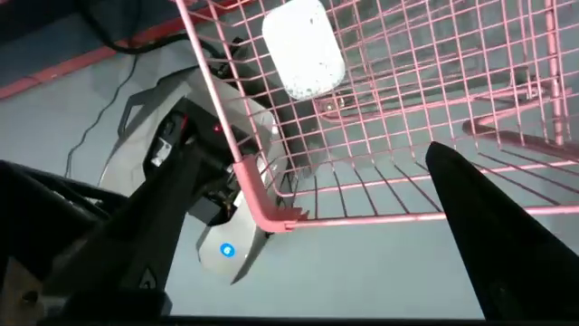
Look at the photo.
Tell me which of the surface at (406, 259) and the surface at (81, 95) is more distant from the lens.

the surface at (81, 95)

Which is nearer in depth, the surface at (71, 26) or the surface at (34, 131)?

the surface at (71, 26)

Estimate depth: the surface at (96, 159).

around 1238 millimeters

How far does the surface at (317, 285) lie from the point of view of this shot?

around 1090 millimeters

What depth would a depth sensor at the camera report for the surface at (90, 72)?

around 1134 millimeters

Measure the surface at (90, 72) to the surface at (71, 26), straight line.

around 178 millimeters

